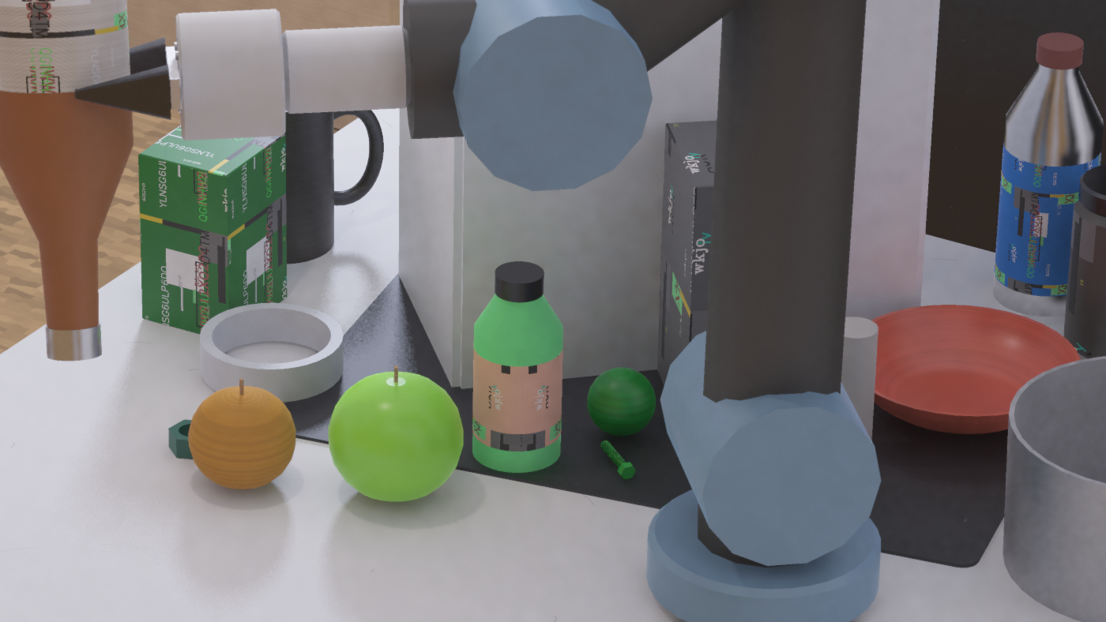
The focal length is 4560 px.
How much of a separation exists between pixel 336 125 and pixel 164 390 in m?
2.192

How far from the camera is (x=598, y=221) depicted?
9.395ft

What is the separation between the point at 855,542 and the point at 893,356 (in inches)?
10.95

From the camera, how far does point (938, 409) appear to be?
113.18 inches

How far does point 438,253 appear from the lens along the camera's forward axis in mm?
2898

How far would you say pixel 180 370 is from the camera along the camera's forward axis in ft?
9.563

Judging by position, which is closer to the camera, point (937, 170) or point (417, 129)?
point (417, 129)

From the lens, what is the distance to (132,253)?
4.794 m

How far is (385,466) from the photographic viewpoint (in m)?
2.729

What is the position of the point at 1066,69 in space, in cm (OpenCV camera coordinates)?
(33.1, -15.6, 294.1)

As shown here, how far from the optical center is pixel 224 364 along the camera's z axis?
2872mm

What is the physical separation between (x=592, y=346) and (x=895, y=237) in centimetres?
20.8

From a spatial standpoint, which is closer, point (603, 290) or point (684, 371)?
point (684, 371)

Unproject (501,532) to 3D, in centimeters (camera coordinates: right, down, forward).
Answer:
(-3.1, 13.3, 274.0)

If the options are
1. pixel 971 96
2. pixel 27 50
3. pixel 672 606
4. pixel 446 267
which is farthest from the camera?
pixel 971 96

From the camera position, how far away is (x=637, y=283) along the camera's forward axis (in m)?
2.891

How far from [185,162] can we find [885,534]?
52.1 centimetres
